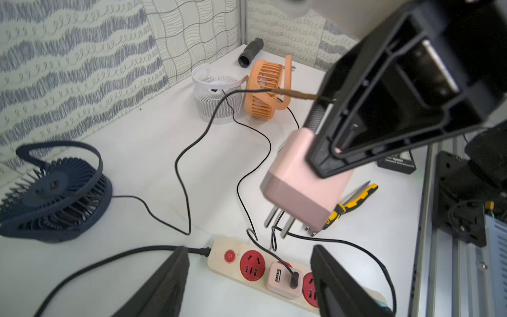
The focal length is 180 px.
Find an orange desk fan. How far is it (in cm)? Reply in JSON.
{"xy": [261, 102], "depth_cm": 42.1}
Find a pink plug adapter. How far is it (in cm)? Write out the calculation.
Position in the image: (280, 276)
Edge pixels: (268, 274), (301, 287)
Size in pixels = √((301 - 268)² + (287 - 274)²) = 35 px
Physical size ≈ 4.7 cm
Distance = focal length × physical size / size in pixels = 180 × 4.7 / 35 = 24.2 cm
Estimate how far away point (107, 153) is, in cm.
42.1
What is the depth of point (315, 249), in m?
0.091
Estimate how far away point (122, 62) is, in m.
0.466
